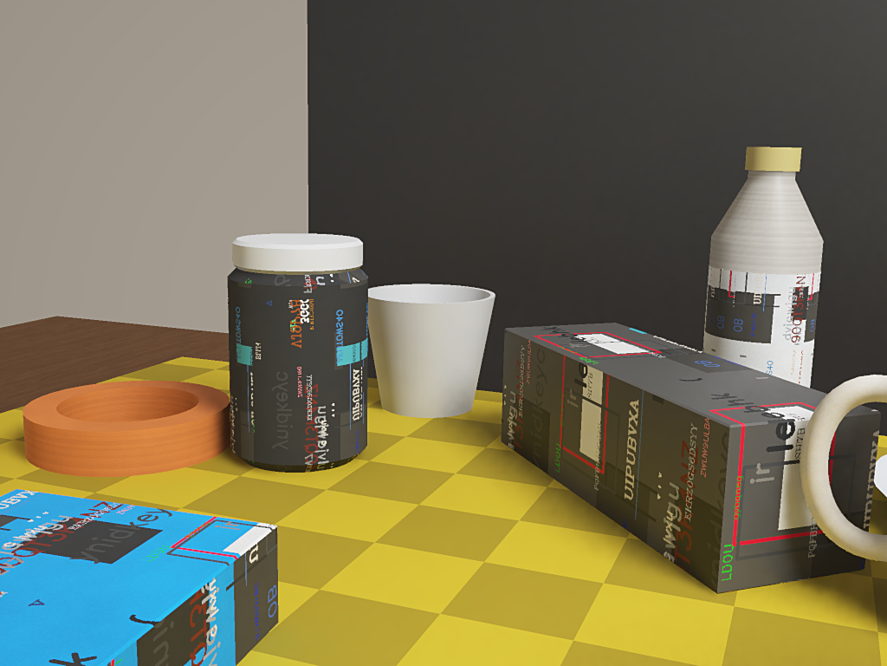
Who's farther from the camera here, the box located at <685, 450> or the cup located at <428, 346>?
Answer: cup
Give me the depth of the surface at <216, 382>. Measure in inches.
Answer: 27.5
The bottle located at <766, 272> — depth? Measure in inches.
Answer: 21.4
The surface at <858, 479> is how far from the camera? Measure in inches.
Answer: 15.5
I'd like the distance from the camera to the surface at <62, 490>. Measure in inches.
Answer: 18.8
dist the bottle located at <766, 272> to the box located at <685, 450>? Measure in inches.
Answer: 7.5
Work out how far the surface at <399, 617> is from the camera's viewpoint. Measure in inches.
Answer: 14.0
